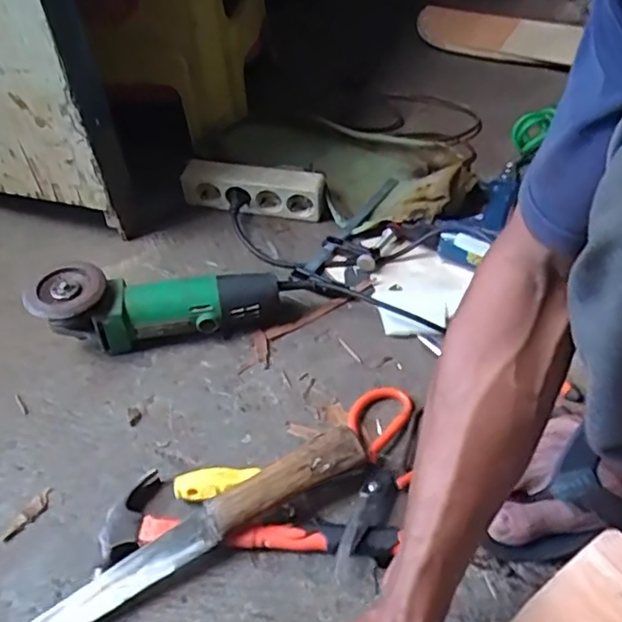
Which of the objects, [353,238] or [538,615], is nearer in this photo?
[538,615]

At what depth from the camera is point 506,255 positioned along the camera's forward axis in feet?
1.319

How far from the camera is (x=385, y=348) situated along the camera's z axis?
2.274 ft

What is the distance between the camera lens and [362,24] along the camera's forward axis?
4.077ft

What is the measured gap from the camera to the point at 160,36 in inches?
35.25

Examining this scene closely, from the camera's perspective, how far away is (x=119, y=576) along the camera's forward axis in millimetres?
498

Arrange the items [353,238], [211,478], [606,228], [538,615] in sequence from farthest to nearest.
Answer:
[353,238] → [211,478] → [538,615] → [606,228]

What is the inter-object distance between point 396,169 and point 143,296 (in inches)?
17.44

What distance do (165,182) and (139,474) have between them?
41.3 cm

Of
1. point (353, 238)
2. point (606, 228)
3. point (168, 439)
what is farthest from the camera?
point (353, 238)

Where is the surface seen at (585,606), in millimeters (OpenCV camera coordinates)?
(201, 217, 493)

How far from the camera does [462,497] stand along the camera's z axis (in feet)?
1.349

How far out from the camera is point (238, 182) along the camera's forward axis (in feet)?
2.698

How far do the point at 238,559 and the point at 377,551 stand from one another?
0.117 metres

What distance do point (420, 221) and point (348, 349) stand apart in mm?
208

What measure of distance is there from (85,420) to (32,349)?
12.4 centimetres

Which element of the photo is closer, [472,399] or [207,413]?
[472,399]

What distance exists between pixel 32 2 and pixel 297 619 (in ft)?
1.980

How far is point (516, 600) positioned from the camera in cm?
52.5

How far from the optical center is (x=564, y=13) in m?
1.335

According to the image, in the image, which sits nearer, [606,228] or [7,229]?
[606,228]

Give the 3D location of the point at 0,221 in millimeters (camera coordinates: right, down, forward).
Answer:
(-431, -123, 832)

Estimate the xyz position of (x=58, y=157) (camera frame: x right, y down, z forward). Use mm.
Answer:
(-304, -185, 722)
